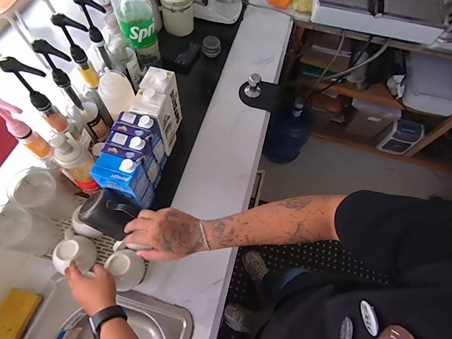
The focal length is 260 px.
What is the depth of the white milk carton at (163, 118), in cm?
72.9
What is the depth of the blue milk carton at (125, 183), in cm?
64.8
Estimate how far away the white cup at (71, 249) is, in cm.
63.6
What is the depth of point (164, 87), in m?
0.717
